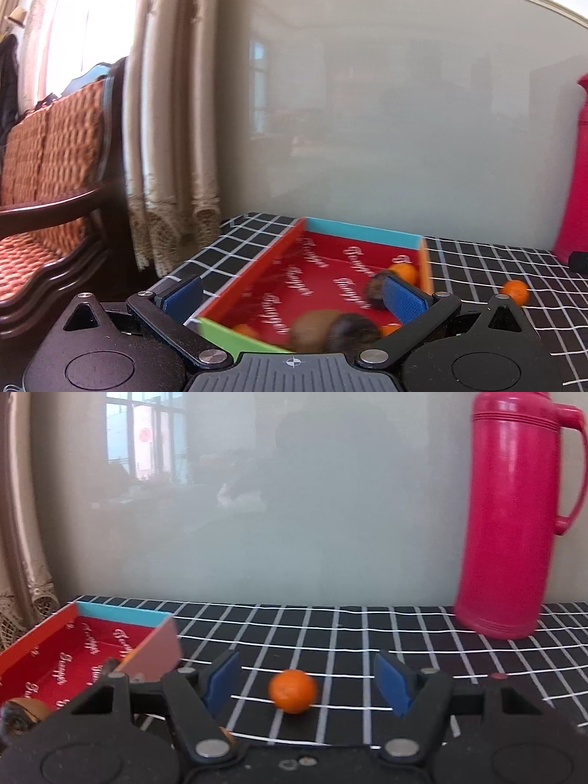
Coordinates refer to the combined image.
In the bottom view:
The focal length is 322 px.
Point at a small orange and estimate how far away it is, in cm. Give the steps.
Position in the image: (292, 691)
Edge pixels: (276, 674), (310, 708)
Size in the image = √((310 - 276)² + (708 - 674)²) = 48 px
Physical size ≈ 4.1 cm
Depth = focal length × physical size / size in the image = 322 × 4.1 / 48 = 27.5 cm
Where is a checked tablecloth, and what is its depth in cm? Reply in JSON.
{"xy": [402, 632], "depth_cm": 39.6}
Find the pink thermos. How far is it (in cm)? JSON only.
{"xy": [514, 494], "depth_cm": 31.4}
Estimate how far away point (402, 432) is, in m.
0.407
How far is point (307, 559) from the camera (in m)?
0.489
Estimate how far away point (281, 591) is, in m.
0.511
